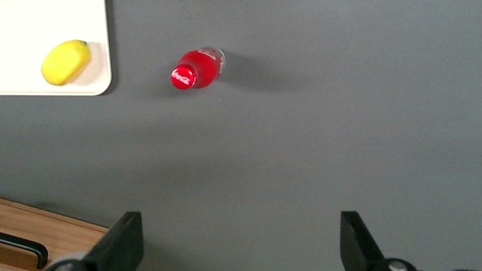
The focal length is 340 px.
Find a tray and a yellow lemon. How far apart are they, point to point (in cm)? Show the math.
Tray: pixel (40, 0), depth ≈ 53.4 cm
Yellow lemon: pixel (67, 59), depth ≈ 50.9 cm
Offset in the image plane ≈ 11.4 cm
Depth offset = 53.4 - 50.9 = 2.5 cm
Total distance = √(offset in the image plane² + depth offset²) = √(11.4² + 2.5²) = 11.7 cm
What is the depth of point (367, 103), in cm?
56.3
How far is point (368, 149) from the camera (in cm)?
58.0
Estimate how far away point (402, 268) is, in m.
0.09
